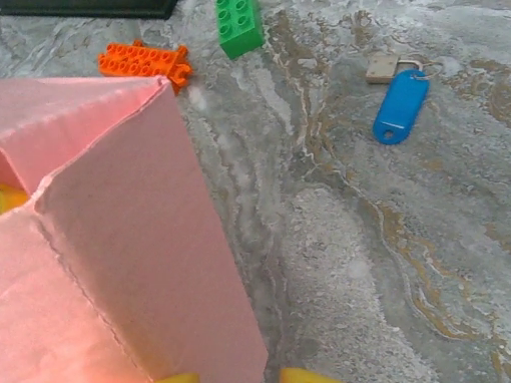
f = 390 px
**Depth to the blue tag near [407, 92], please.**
I'd say 23.9 centimetres.

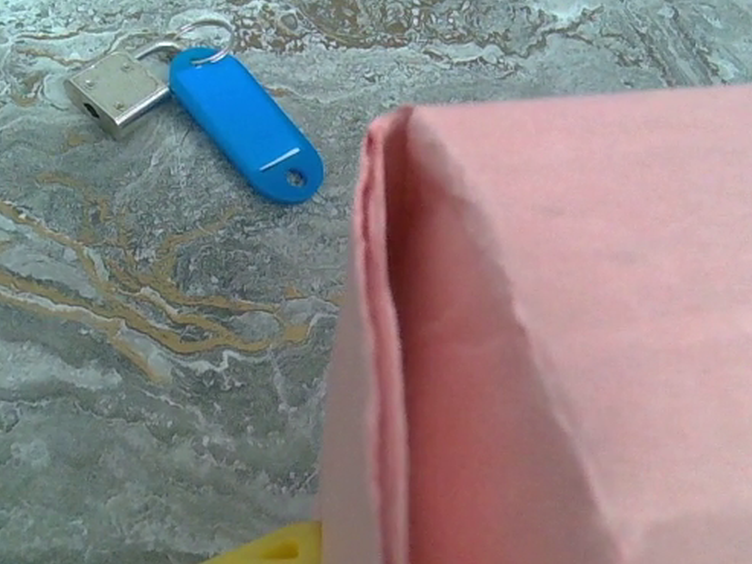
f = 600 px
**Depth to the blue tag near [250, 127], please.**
I'd say 15.0 centimetres.

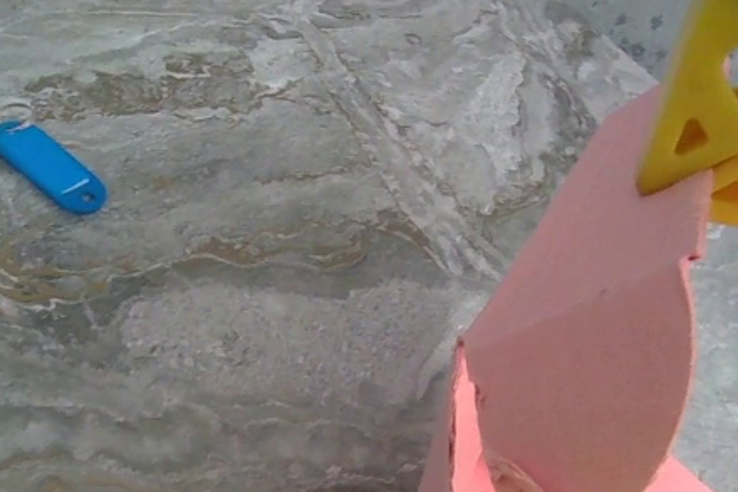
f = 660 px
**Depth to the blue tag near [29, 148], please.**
I'd say 25.8 centimetres.

